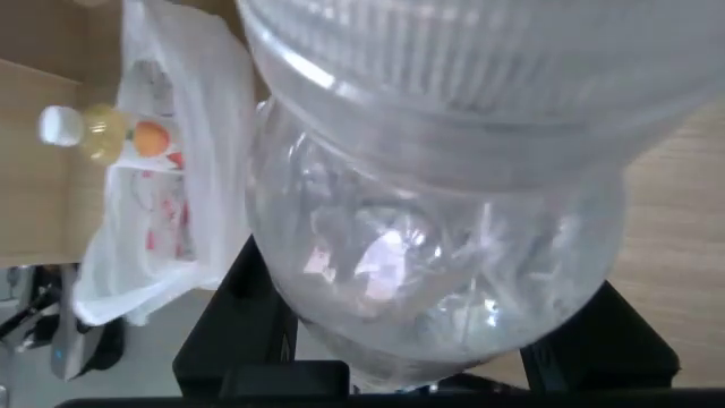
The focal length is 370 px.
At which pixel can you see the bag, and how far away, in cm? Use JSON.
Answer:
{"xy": [159, 193], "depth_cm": 50.2}

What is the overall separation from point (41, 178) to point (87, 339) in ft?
4.168

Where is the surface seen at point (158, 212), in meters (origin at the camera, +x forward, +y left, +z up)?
(0.498, 0.274, -0.014)

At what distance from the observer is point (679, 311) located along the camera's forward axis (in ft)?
0.973

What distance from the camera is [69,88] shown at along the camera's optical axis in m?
0.699

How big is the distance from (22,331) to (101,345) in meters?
0.316

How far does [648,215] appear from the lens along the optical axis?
313 mm

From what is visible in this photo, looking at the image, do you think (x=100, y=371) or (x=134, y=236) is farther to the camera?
(x=100, y=371)

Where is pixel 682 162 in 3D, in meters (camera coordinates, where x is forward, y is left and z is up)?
(0.307, -0.269, 0.033)

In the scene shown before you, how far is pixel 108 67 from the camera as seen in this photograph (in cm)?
73.5

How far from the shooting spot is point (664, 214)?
30.8 cm

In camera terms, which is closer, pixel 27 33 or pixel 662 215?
pixel 662 215

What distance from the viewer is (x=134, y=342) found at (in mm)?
1745

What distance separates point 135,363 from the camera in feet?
5.648

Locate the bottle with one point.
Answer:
[442, 215]

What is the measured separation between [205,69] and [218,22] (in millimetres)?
77

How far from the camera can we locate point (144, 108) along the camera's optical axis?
0.507 metres

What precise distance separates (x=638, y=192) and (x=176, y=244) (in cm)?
54.6

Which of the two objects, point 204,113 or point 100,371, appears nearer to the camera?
point 204,113
